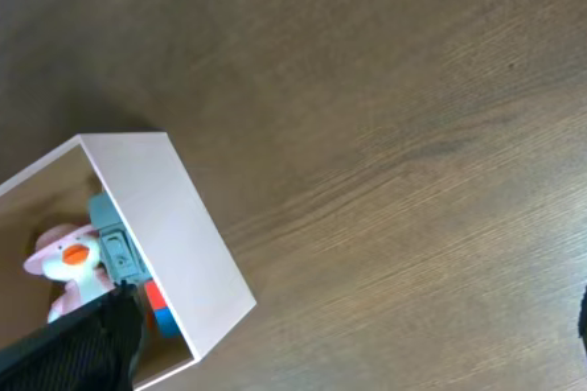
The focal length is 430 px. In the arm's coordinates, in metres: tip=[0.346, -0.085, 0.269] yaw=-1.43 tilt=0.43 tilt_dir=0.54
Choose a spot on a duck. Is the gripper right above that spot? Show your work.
Duck: at (62, 260)
Spot straight below the gripper: (410, 180)
Gap right in the picture ≈ -0.307 m
Gap up in the picture ≈ -0.075 m
Picture right, in the arm's axes = (cos(yaw), sin(yaw)) = (cos(-1.43), sin(-1.43)) = (0.140, -0.990)
Picture up, in the arm's axes = (-sin(yaw), cos(yaw)) = (0.990, 0.140)
Move = gap right × picture right + gap up × picture up = -0.307 × (0.140, -0.990) + (-0.075) × (0.990, 0.140) = (-0.117, 0.293) m
New position = tip + move = (0.346, -0.085) + (-0.117, 0.293) = (0.229, 0.208) m
Distance to move = √((-0.117)² + 0.293²) = 0.315 m
Lined up (within 0.02 m)? 0.315 ≥ 0.02, so no
